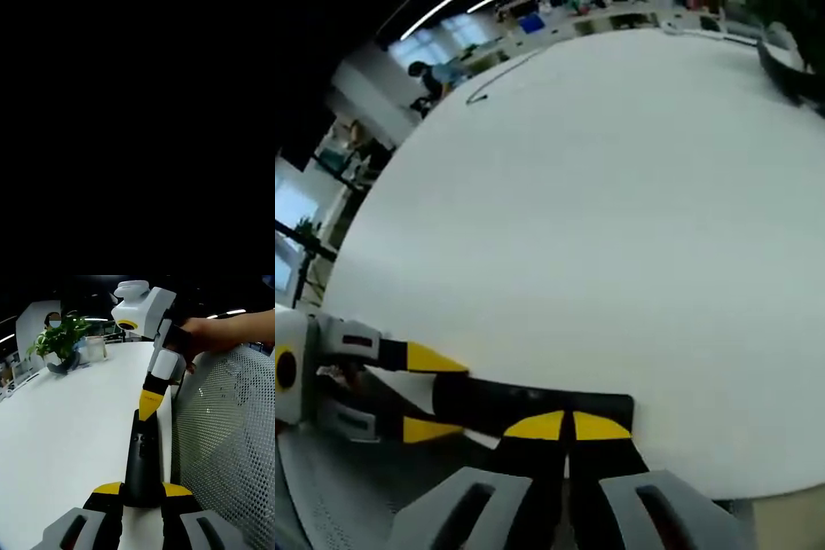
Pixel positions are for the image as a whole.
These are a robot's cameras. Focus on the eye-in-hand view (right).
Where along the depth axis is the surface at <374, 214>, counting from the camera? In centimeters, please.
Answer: approx. 47.1 cm
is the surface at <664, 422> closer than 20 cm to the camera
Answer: yes
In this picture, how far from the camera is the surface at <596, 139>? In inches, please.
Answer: approx. 9.1 in
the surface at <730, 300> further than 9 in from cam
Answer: no
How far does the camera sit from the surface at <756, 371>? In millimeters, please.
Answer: approx. 92 mm
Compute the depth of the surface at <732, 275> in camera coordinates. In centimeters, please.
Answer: approx. 12.3 cm
